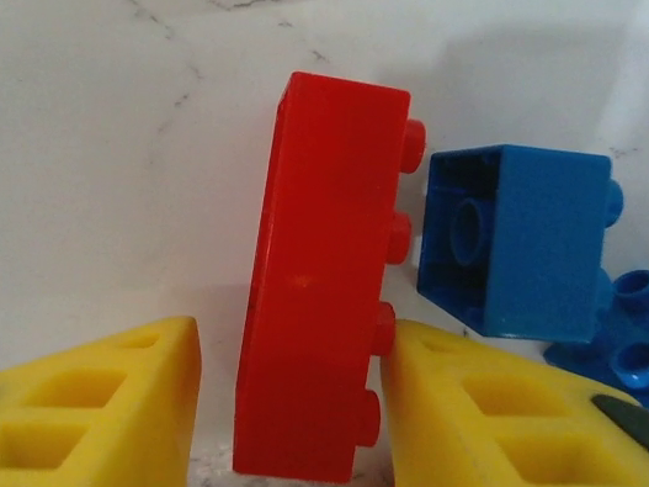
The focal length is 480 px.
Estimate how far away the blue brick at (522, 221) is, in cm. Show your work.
True size ~ 3.1 cm
Endpoints: (510, 335), (530, 148)
Apparent size = sqrt((530 - 510)**2 + (335 - 148)**2) = 188 px
Distance = focal length * true size / apparent size = 480 * 3.1 / 188 = 7.9 cm
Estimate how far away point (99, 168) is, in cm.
10.2
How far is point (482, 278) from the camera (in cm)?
8.9
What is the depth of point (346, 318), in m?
0.076
